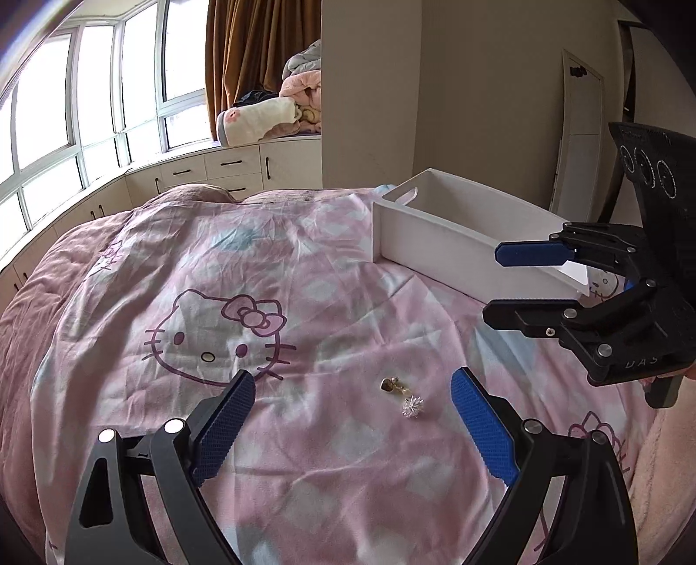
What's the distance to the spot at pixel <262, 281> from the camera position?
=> About 332 millimetres
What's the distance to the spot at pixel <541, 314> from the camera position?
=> About 109 millimetres
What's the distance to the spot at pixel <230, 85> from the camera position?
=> About 1199 millimetres
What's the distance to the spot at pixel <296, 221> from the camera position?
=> About 467 millimetres
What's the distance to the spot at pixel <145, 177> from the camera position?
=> About 1230 millimetres
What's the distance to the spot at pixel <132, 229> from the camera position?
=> About 372 millimetres
